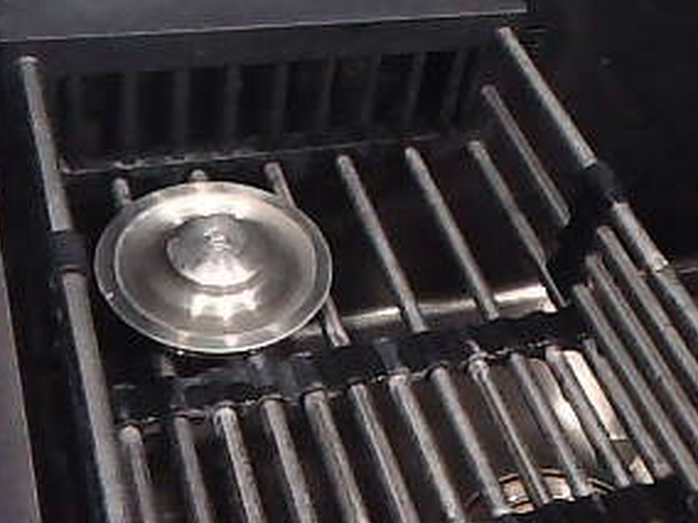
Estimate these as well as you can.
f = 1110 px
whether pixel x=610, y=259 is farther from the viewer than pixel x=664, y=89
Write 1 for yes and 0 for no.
0

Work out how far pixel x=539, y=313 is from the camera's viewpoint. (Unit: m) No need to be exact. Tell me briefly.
Approximately 0.44 m.

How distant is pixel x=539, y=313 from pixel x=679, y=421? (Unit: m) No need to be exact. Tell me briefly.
About 0.08 m apart.

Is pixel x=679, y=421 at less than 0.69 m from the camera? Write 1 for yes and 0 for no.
1

